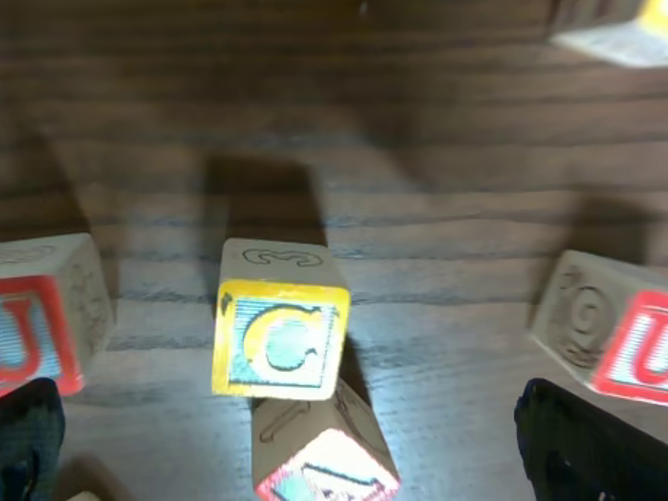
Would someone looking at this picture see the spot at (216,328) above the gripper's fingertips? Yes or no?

Yes.

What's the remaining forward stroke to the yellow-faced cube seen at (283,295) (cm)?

1.8cm.

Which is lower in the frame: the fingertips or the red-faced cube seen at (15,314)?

The fingertips.

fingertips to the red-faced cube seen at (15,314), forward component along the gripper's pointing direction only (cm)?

1.3cm.

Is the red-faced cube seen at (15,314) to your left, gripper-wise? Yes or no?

Yes.

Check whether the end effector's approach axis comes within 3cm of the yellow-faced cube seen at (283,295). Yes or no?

Yes.

